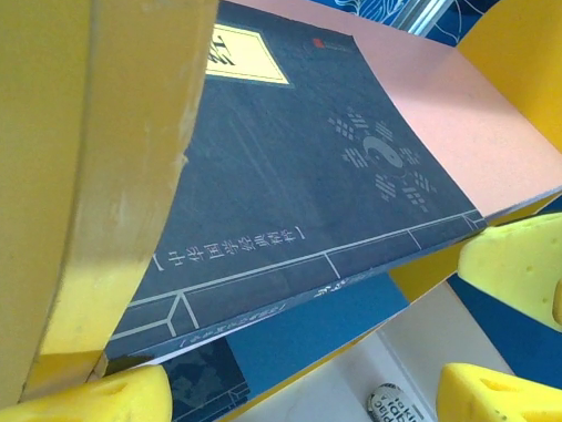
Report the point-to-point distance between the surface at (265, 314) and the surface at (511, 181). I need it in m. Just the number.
0.249
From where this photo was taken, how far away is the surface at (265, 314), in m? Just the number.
0.110
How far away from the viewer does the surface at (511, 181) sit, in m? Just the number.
0.293
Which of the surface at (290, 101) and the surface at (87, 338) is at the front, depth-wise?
surface at (87, 338)
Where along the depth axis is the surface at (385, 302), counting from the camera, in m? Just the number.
0.557
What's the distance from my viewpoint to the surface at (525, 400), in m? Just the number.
0.069
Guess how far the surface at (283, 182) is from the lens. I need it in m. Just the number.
0.140
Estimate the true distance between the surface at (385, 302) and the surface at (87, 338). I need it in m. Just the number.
0.527
